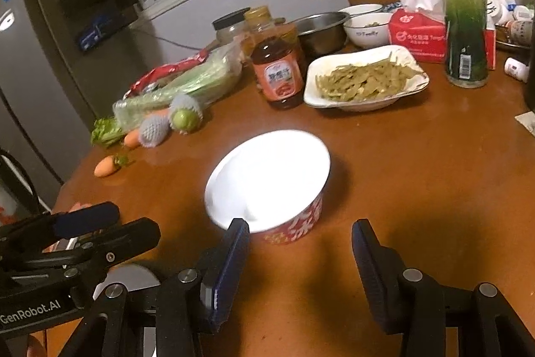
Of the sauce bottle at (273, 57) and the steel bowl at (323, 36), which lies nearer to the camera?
The sauce bottle sits closer.
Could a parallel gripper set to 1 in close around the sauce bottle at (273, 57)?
No
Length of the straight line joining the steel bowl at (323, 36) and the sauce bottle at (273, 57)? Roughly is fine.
About 19 cm, straight-line.
